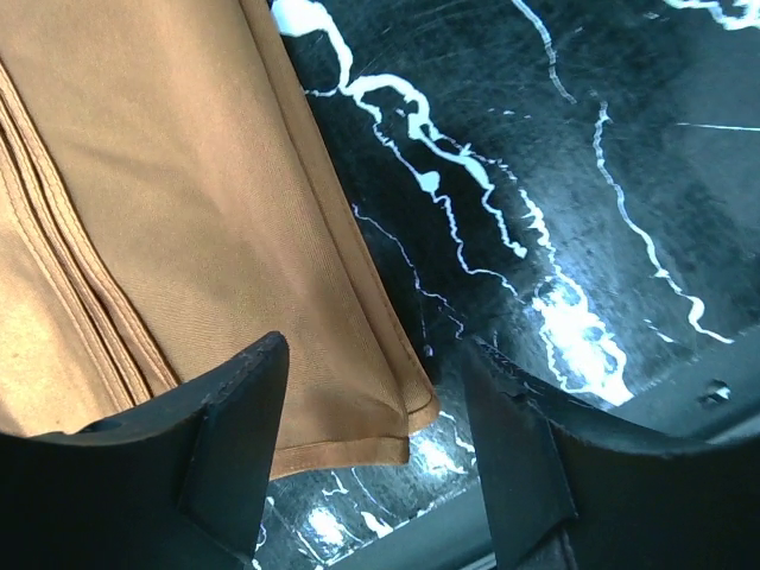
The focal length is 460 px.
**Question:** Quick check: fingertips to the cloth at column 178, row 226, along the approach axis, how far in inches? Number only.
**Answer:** 1.6

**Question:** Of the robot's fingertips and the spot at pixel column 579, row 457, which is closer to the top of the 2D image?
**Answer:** the robot's fingertips

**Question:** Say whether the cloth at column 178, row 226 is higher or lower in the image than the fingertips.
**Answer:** higher

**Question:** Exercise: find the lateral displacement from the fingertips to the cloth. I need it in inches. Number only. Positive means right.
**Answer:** -2.8

